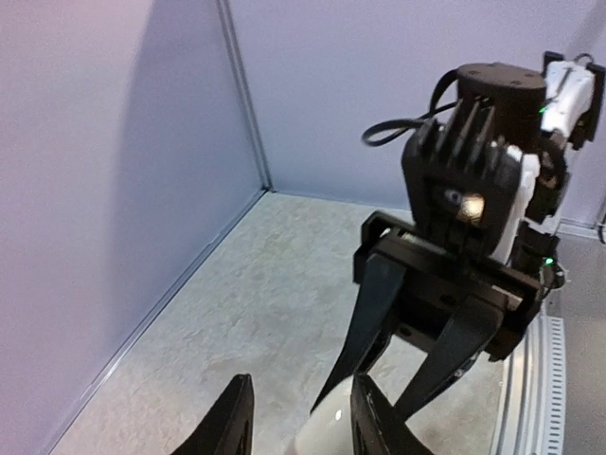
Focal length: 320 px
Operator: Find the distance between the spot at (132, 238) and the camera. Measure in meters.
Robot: 0.629 meters.
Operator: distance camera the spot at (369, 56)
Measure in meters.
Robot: 0.670 meters.
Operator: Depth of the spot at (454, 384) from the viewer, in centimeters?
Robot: 44.3 centimeters.
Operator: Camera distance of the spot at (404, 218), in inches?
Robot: 31.6 inches.
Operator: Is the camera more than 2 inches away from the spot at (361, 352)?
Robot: Yes.
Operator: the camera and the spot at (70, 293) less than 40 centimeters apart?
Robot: No.
